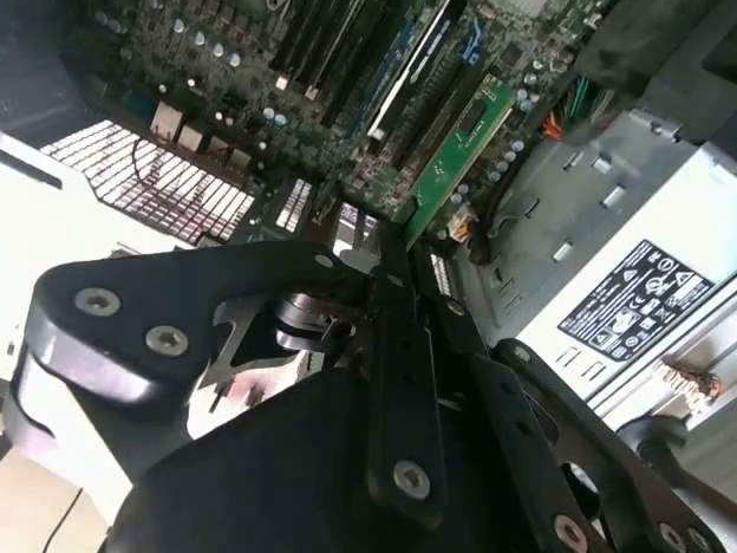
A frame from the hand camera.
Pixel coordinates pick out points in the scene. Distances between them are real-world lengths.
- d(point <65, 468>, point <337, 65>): 30.7 centimetres
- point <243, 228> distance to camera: 29.8 centimetres
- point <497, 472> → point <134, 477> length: 5.6 centimetres
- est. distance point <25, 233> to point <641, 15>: 50.6 centimetres
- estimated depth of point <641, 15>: 24.6 centimetres
